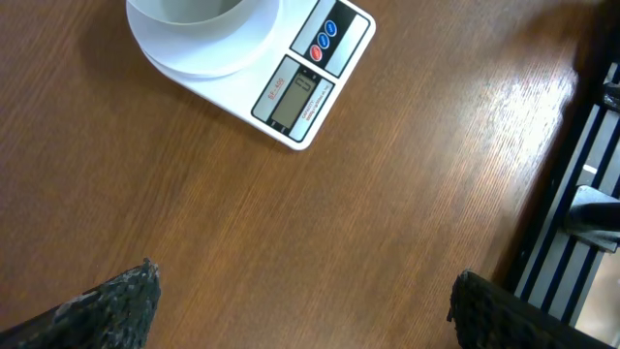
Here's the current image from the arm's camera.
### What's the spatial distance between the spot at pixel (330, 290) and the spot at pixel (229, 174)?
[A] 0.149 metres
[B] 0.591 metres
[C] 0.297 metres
A

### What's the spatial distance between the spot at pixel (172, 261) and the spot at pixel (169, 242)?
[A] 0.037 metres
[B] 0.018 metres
B

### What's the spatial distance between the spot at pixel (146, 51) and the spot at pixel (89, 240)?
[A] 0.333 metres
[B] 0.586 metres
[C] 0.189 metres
C

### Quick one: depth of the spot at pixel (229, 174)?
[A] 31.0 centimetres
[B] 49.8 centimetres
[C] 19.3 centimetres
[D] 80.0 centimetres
A

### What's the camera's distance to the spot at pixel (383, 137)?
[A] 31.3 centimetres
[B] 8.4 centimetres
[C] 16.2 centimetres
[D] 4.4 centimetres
A

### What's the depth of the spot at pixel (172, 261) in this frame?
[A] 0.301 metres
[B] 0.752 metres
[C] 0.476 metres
A

